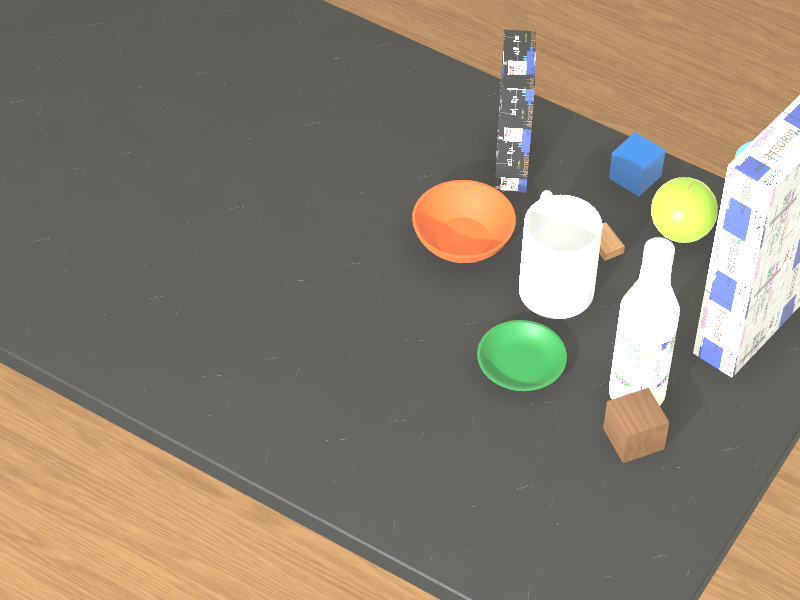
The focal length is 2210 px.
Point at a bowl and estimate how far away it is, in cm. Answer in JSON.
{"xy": [463, 220], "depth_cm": 247.8}
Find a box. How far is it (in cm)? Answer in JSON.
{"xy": [515, 110], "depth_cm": 240.8}
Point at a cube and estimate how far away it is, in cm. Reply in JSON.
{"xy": [635, 425], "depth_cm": 224.7}
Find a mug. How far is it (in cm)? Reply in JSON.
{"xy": [554, 271], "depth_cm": 233.5}
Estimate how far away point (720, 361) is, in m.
2.342
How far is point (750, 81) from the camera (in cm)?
390.3
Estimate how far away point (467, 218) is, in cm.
248.0
